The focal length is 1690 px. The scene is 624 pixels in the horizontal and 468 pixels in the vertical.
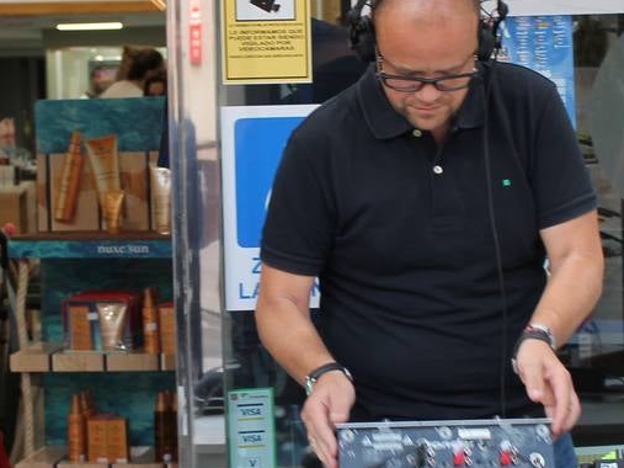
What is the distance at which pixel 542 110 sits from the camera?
256cm

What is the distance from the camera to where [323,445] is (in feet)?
7.27

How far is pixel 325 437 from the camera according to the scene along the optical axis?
222 cm

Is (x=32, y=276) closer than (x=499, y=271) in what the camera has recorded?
No

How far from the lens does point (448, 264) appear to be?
2.52 meters

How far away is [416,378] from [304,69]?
2.72ft

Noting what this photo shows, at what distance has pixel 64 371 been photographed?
427 cm

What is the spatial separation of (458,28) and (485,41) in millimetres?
133

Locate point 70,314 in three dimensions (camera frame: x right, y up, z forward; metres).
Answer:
(-0.60, -0.20, 4.25)

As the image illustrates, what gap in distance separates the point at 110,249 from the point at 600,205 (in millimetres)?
1467

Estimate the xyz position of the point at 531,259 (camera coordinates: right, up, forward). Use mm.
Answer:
(334, -38, 2563)

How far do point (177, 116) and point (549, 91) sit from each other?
0.80m

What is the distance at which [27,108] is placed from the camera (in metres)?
19.5

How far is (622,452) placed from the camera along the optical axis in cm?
317

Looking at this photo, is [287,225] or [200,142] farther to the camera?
[200,142]

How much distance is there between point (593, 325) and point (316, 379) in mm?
1065

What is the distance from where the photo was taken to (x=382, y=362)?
253 centimetres

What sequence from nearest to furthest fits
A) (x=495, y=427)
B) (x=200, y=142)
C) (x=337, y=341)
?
(x=495, y=427) < (x=337, y=341) < (x=200, y=142)

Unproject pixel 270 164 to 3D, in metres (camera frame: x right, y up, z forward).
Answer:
(-0.08, 0.13, 3.13)

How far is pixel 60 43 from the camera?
1537 cm

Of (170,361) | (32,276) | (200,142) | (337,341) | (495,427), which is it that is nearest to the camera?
(495,427)

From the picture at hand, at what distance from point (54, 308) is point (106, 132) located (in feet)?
1.61

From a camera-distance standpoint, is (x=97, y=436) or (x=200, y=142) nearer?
(x=200, y=142)
